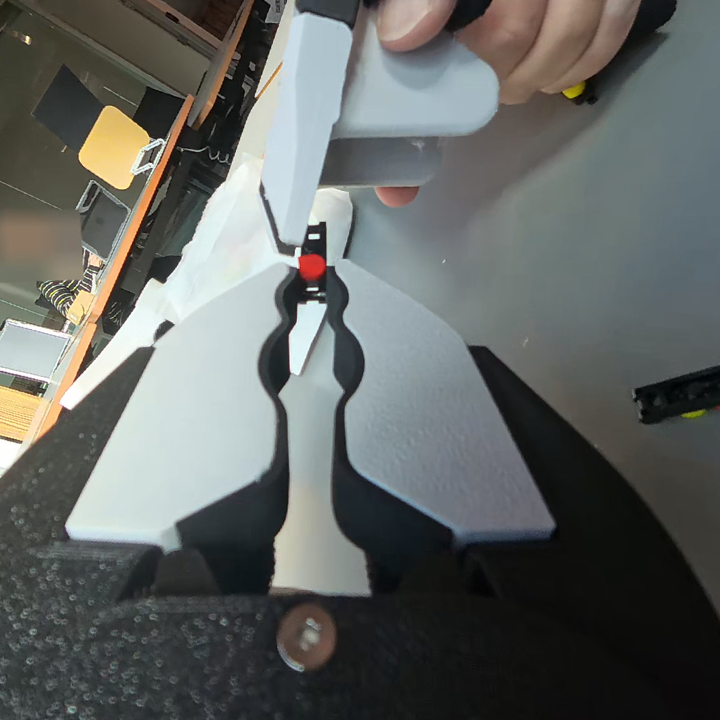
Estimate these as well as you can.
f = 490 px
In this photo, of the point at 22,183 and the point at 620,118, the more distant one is the point at 22,183.
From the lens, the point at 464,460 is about 3.0 in away.
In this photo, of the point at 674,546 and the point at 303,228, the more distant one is the point at 303,228.
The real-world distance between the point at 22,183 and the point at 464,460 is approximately 185.6 in.
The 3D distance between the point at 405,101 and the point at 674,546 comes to 4.3 in.
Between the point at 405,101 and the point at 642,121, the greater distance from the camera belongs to the point at 642,121.
